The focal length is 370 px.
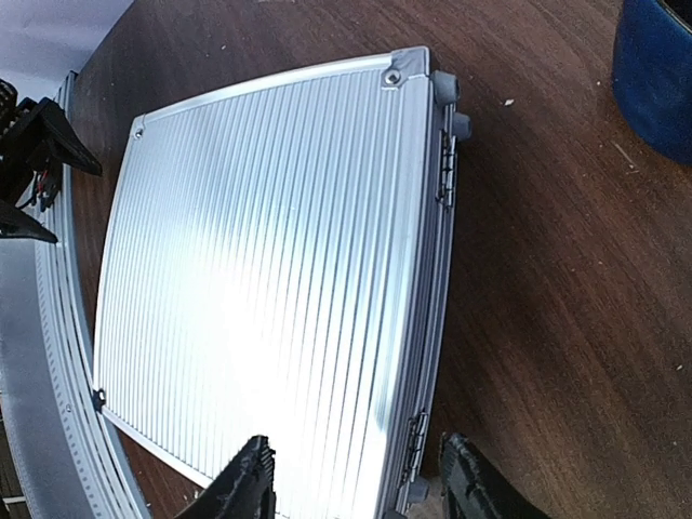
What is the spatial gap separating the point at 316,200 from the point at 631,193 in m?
0.15

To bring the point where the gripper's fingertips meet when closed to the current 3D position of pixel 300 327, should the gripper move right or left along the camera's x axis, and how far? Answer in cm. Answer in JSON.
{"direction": "left", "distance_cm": 2.0}

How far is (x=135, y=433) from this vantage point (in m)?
0.17

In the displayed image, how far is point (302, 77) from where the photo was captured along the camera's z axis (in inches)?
5.88

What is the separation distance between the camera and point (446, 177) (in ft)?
0.46

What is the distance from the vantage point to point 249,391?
0.14 meters

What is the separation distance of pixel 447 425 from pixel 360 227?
4.26 inches

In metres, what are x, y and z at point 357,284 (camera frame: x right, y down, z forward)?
(0.002, 0.009, 0.124)

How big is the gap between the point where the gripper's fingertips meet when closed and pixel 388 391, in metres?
0.03

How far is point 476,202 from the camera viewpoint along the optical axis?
173 millimetres

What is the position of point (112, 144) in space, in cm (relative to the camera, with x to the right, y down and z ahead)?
(-27.0, -12.8, 34.2)

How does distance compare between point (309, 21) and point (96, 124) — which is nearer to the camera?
point (309, 21)

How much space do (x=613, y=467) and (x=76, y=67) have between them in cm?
90.9

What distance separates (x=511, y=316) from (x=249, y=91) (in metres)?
0.17

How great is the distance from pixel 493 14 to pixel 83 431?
533 mm

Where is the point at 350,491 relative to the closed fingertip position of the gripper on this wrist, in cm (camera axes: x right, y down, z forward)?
(-0.2, 2.9, 2.0)

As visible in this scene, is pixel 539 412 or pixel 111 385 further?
pixel 111 385

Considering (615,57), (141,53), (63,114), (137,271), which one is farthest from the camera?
(141,53)

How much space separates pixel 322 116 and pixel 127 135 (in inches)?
12.06

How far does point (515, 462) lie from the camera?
14.5 centimetres

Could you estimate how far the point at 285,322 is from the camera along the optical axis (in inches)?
5.29

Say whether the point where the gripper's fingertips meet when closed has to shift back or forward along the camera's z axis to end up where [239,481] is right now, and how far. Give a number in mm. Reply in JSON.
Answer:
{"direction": "back", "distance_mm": 25}

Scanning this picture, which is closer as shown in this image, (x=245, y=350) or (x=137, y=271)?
(x=245, y=350)

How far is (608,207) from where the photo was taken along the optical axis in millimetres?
143

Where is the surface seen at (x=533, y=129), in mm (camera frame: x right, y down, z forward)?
(93, -65, 164)

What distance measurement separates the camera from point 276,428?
130mm

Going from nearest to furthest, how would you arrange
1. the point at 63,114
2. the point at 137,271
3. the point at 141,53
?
the point at 137,271, the point at 63,114, the point at 141,53
